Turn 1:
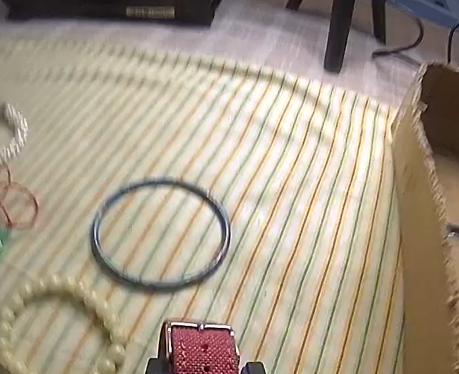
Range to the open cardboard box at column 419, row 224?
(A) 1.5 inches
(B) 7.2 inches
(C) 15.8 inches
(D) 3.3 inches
(B)
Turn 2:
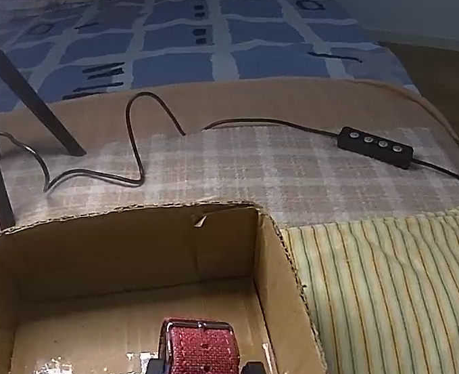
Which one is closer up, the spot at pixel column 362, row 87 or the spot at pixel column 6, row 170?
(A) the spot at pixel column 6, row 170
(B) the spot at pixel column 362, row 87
(A)
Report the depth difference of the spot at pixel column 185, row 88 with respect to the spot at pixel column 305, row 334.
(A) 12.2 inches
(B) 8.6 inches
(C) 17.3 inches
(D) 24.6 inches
(A)
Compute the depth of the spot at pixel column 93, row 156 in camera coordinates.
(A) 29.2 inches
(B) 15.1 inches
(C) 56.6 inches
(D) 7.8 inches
(B)
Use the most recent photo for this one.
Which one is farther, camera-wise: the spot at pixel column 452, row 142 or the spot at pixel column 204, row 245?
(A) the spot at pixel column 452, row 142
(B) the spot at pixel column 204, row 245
(A)
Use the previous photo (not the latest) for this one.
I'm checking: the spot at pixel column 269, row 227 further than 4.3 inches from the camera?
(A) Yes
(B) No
(A)
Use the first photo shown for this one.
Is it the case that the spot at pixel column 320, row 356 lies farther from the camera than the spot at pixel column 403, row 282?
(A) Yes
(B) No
(B)
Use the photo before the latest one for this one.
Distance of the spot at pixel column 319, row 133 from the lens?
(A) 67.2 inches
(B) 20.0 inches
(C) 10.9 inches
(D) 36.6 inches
(C)
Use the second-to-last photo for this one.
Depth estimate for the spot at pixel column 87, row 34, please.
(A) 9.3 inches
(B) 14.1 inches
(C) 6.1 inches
(B)
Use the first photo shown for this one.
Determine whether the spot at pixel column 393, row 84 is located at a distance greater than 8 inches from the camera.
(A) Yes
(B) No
(A)
